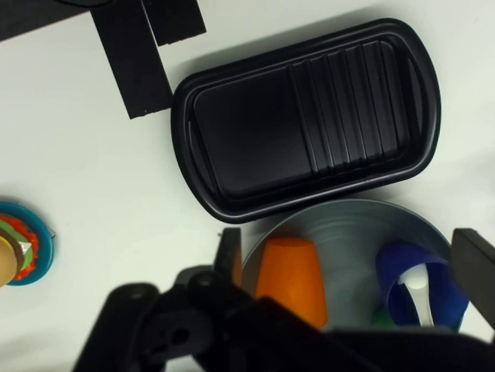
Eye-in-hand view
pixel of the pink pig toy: not in this picture
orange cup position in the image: column 293, row 281
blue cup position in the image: column 397, row 264
